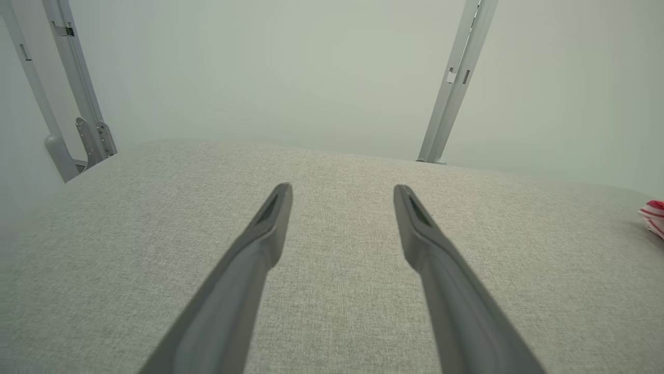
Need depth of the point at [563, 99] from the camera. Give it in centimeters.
Around 65.9 cm.
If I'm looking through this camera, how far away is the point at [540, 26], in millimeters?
About 578 mm.
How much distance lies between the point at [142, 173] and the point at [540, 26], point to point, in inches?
Straight line: 34.3 in.
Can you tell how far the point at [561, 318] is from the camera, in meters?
It's about 0.208 m away.
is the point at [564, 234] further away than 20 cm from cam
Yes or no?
Yes.
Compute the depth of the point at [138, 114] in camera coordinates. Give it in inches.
Roughly 28.7 in.
